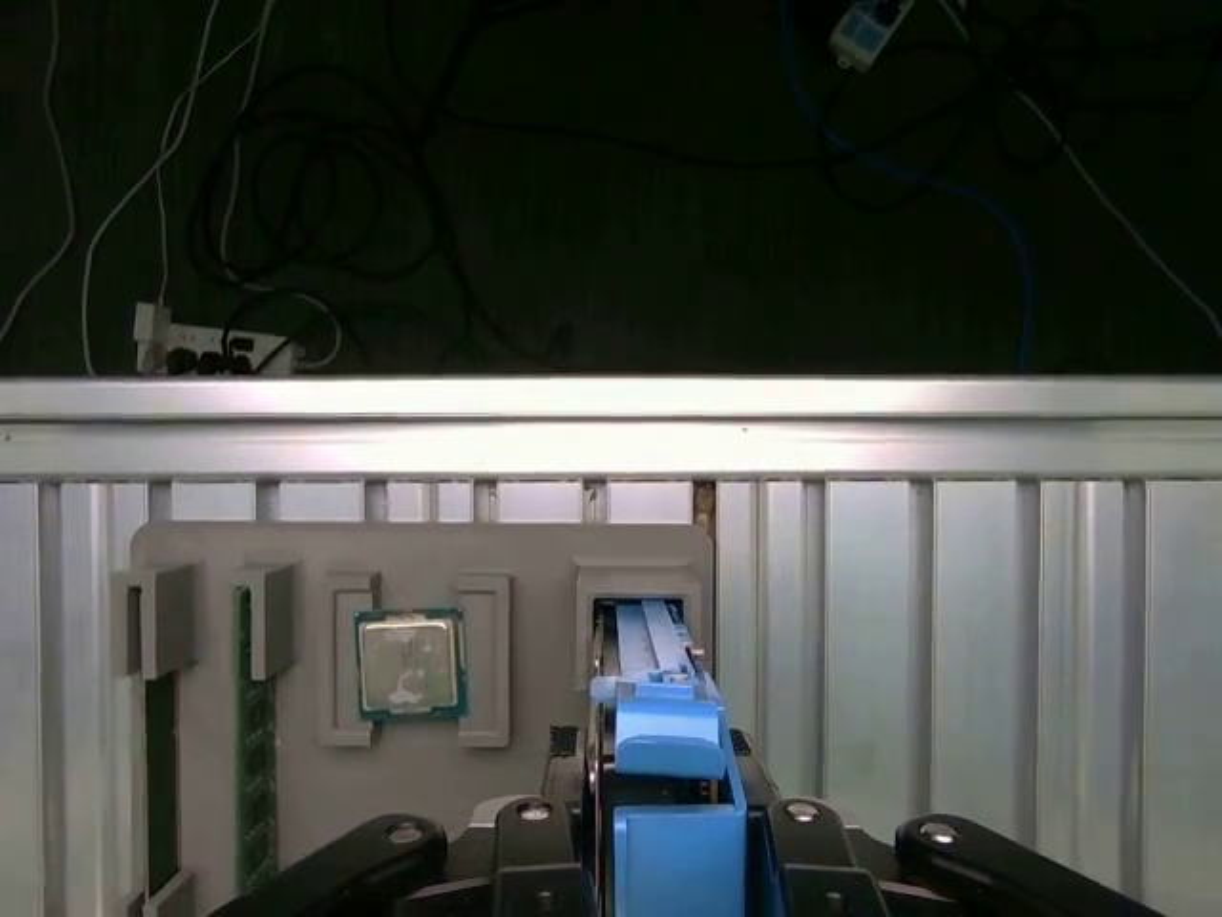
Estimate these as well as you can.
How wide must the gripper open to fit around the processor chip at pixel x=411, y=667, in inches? 1.4 in
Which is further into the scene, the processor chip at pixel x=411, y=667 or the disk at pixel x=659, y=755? The processor chip is further away.
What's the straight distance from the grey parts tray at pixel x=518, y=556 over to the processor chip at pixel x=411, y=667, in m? That's roughly 0.052 m.
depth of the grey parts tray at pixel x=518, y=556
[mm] 265 mm or so.
